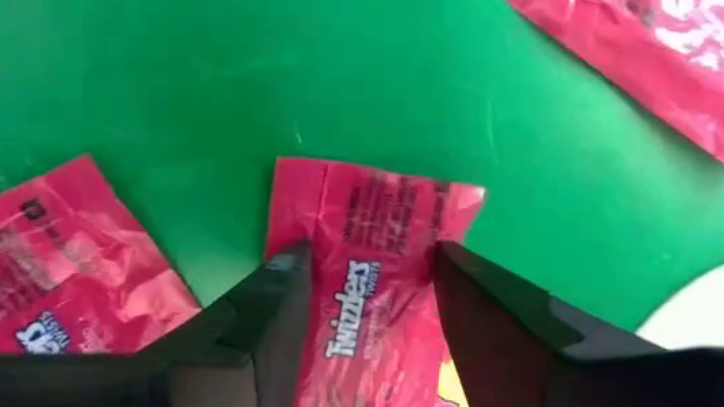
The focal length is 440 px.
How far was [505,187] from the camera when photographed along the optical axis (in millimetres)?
110

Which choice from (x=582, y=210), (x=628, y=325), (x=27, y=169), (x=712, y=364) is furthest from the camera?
(x=628, y=325)

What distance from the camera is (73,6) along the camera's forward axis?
7.2 centimetres

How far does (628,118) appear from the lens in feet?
0.370

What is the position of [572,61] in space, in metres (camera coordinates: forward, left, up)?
(0.103, -0.049, 0.033)

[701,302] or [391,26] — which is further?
[701,302]

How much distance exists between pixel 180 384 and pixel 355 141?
0.221 ft

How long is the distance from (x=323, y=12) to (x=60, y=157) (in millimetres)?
57

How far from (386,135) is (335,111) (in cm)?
1.2

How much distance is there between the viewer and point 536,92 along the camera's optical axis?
0.103 m

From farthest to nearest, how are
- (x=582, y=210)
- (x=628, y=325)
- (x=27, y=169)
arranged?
(x=628, y=325), (x=582, y=210), (x=27, y=169)

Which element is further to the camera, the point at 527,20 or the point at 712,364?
the point at 527,20

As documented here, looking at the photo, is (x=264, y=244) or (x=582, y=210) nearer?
(x=264, y=244)

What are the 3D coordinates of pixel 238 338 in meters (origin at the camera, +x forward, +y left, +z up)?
(0.060, 0.017, -0.019)

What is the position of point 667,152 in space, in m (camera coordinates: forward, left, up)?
(0.120, -0.082, 0.014)

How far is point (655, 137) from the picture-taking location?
11.8cm

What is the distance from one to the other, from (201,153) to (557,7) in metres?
0.083

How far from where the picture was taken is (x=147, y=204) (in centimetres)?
8.8

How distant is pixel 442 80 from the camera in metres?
0.095

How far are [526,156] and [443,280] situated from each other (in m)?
0.037

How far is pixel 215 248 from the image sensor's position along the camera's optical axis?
95 millimetres

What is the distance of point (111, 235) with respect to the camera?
8.6cm

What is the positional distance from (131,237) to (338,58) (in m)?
0.056
